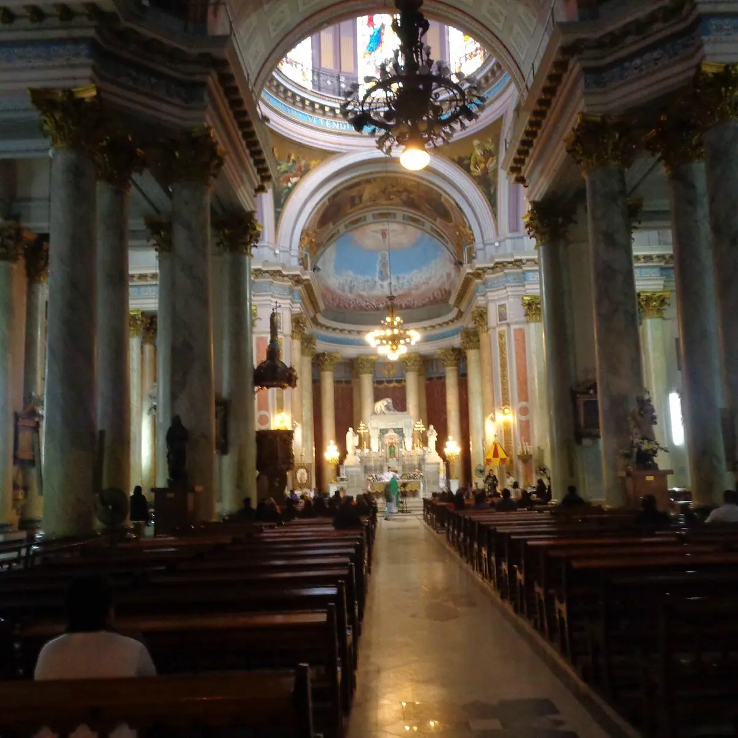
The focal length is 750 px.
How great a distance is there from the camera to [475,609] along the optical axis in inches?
315

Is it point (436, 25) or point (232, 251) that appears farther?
point (436, 25)

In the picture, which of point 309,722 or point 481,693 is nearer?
point 309,722

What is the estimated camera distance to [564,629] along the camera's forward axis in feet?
18.4

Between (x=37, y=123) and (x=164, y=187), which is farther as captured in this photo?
(x=164, y=187)

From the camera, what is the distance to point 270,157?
17156mm

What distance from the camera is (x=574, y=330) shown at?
16.1 m

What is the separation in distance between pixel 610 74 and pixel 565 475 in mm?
7601

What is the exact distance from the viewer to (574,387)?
15594 mm

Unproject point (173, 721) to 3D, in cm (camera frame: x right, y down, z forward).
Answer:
(-53, 95, 201)

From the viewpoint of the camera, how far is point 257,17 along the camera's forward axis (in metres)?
16.0

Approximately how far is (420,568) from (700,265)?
263 inches

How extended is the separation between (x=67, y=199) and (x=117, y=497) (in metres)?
4.34

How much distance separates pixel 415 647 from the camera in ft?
20.8

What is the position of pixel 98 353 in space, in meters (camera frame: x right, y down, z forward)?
(-4.36, -0.24, 12.05)

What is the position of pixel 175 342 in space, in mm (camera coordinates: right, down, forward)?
(-3258, -451, 12594)

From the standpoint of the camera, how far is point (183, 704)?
2004 millimetres

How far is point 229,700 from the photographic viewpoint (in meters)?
2.01

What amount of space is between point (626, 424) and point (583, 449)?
3230 millimetres

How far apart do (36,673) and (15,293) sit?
14.8 m

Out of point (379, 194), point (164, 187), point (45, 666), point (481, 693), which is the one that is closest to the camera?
point (45, 666)

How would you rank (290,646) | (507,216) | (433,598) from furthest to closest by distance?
(507,216), (433,598), (290,646)

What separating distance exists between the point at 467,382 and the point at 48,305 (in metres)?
28.0
